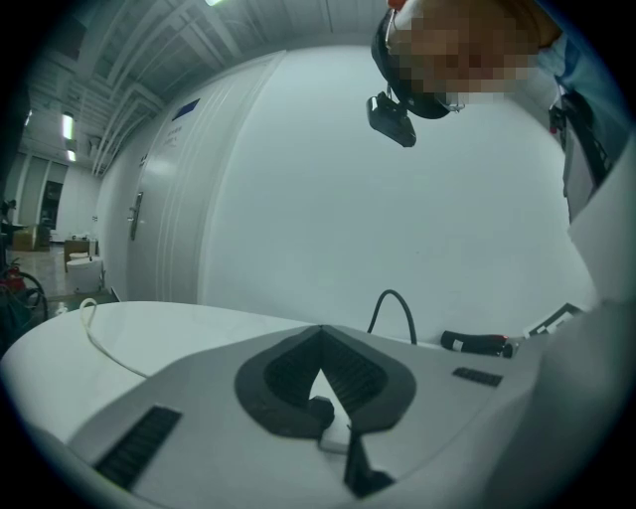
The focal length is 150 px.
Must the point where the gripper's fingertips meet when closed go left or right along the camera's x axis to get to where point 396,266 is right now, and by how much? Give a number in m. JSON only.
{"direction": "right", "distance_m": 0.183}

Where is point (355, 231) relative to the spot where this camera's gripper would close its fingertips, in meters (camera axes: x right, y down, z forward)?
(0.082, -0.110, 0.263)

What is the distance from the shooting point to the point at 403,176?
0.348 metres

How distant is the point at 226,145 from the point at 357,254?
626 millimetres

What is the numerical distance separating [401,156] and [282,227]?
1.292ft

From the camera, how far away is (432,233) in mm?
335

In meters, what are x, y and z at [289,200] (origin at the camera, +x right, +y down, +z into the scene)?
(-0.085, -0.150, 0.404)

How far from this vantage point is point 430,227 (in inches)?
13.22

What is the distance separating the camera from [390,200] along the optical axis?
0.356 m

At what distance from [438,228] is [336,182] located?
300 millimetres

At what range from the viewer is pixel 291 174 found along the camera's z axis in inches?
15.89

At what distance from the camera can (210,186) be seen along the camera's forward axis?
1.501 ft

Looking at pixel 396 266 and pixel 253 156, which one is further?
pixel 253 156

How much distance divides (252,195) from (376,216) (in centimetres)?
36.7

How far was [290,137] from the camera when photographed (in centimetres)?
40.6

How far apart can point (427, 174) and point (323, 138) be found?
320 mm

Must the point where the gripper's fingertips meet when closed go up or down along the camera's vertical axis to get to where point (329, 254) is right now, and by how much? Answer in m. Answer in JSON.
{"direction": "up", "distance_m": 0.052}

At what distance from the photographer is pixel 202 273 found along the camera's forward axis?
0.458m

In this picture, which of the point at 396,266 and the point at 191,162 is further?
the point at 191,162

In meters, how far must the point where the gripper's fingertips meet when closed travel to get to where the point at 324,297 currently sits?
0.284

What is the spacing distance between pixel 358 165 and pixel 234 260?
18.34 inches

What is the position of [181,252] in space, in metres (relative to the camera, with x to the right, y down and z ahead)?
(-0.563, -0.006, 0.482)

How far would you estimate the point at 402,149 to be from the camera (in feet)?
1.137

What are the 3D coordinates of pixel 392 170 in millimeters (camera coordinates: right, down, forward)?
(196, -226, 354)

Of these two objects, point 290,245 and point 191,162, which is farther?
point 191,162
